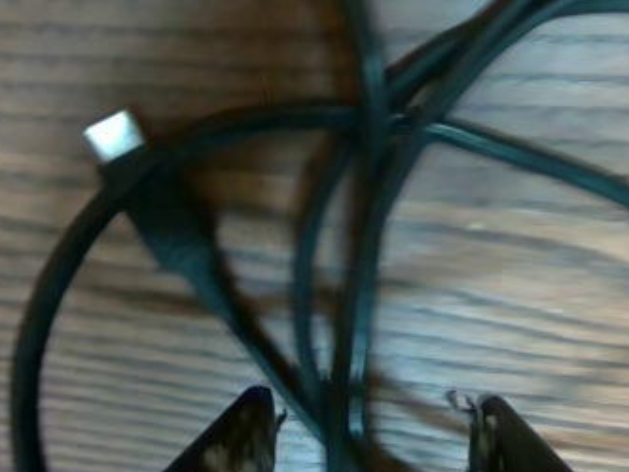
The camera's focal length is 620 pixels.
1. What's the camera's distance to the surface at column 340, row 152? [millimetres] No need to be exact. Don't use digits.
One hundred fifteen millimetres.
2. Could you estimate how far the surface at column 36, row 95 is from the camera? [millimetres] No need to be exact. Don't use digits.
One hundred sixteen millimetres.
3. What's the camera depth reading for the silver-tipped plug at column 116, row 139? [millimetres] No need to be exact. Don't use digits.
One hundred fifteen millimetres.
